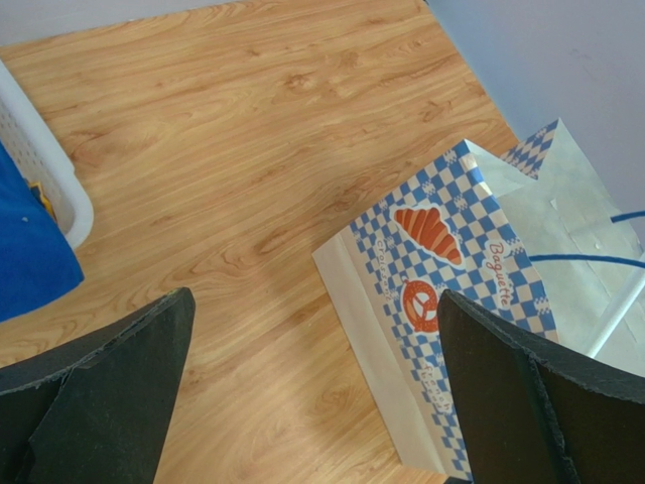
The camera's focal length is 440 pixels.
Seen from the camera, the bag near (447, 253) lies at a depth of 36.8 centimetres.
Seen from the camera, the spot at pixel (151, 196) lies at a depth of 49.7 centimetres.
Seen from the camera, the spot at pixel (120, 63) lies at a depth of 53.5 centimetres.
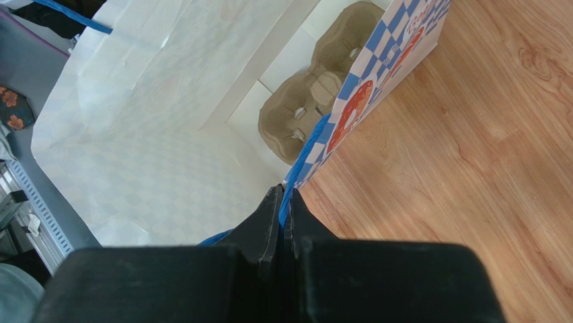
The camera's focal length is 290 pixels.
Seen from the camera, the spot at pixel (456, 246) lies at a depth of 3.4 centimetres.
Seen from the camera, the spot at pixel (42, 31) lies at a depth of 56.1 centimetres.
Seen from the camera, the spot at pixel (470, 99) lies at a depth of 34.8 centimetres.
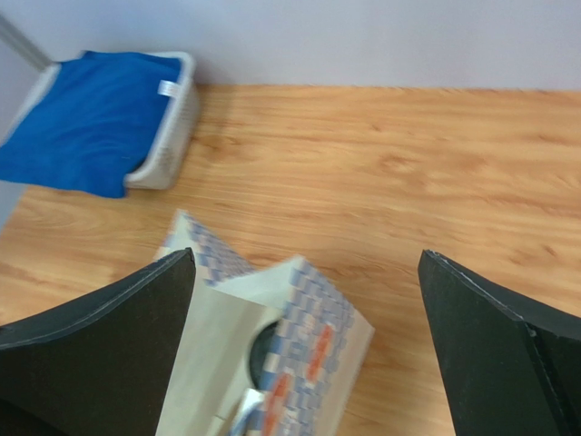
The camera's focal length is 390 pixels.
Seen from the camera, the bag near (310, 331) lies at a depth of 30.8 centimetres.
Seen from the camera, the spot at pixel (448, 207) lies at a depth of 55.0 centimetres.
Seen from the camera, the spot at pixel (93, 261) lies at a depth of 69.9 centimetres.
